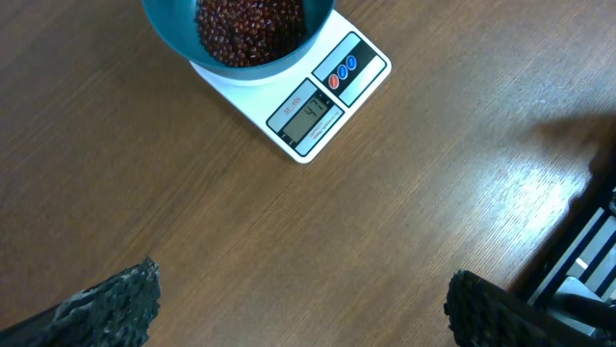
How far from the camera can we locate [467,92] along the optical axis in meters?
0.36

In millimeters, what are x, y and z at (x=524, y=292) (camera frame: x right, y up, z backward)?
(227, -124, -325)

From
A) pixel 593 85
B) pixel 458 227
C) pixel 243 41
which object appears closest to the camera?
pixel 243 41

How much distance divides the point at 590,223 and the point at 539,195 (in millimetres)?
53

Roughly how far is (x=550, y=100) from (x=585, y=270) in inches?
7.44

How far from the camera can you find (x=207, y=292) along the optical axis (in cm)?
32.8

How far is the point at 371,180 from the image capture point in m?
0.34

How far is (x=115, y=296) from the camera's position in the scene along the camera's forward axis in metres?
0.07

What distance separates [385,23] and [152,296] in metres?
0.38

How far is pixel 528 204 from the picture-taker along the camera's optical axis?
0.34 m

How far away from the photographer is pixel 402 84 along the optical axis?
1.178 ft

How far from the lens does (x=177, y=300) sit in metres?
0.33

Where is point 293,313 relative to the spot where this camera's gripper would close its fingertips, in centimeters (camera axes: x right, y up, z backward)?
(-1.5, -11.2, -23.1)

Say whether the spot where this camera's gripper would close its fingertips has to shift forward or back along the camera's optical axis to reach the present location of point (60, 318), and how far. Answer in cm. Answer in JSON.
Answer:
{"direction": "back", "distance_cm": 3.4}

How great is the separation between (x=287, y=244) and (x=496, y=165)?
0.25 meters

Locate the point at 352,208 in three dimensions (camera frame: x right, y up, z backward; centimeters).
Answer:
(4.8, -3.8, -34.1)

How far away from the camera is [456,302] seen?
97 mm

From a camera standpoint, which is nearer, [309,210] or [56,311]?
[56,311]

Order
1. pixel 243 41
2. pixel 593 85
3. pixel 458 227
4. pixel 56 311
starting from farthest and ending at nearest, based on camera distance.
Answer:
pixel 593 85, pixel 458 227, pixel 243 41, pixel 56 311

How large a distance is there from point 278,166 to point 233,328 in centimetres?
17.6

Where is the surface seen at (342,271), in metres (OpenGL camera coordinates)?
(0.036, -0.103, -0.332)

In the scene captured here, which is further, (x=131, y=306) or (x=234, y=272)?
(x=234, y=272)

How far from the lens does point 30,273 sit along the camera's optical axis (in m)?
0.33

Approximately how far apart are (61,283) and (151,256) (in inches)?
3.87

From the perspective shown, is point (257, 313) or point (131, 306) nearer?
point (131, 306)

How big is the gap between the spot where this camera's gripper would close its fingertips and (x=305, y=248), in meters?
0.24

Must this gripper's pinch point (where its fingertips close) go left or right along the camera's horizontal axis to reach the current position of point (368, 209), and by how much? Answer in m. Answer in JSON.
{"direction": "right", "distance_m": 0.066}
